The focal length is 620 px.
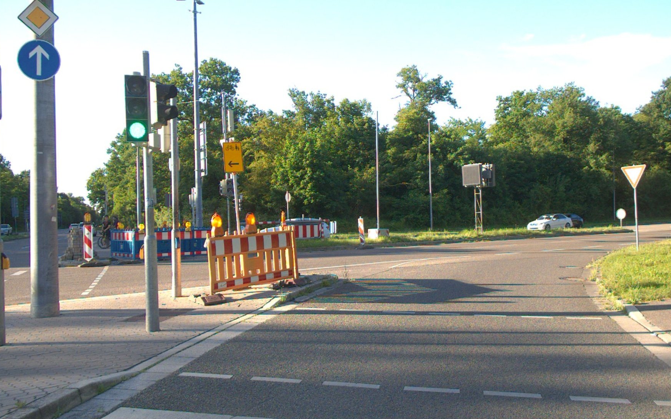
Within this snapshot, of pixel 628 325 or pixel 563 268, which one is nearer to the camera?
pixel 628 325

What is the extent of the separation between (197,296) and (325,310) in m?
2.48

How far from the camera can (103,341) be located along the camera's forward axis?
7430mm

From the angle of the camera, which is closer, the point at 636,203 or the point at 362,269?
the point at 362,269

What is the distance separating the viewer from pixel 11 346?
23.7ft

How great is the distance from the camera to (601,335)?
7.76 metres

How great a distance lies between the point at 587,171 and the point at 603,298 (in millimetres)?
66920

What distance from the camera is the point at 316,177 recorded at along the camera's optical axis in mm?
54934

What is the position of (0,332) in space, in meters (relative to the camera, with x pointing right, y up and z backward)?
(-3.91, -1.37, -7.34)

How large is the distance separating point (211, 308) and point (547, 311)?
17.3ft

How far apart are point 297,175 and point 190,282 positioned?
4259 cm

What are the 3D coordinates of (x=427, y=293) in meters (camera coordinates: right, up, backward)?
(1.72, -1.49, -11.50)

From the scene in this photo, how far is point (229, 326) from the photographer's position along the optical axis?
8.30 metres

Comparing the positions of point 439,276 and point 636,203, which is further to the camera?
point 636,203

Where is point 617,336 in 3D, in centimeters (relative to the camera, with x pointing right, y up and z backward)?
(350, -150, -763)

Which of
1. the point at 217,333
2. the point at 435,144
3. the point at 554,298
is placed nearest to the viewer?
the point at 217,333

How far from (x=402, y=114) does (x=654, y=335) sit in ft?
201

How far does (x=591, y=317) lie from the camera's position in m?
9.03

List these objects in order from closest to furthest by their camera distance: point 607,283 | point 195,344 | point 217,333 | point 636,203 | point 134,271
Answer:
1. point 195,344
2. point 217,333
3. point 607,283
4. point 134,271
5. point 636,203

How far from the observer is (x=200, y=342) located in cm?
732

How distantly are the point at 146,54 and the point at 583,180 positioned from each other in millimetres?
72955

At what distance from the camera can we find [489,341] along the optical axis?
7.47 meters

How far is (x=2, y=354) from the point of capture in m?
6.92
